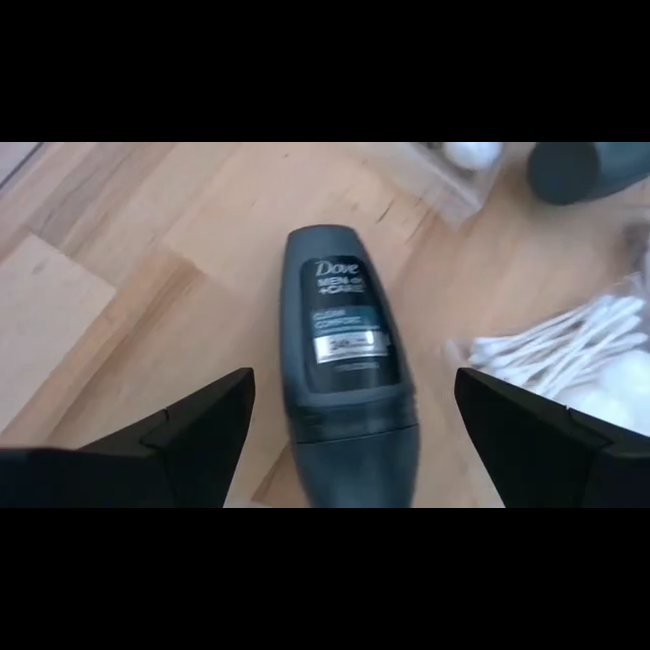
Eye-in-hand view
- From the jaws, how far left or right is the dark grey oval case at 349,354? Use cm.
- left 0.3cm
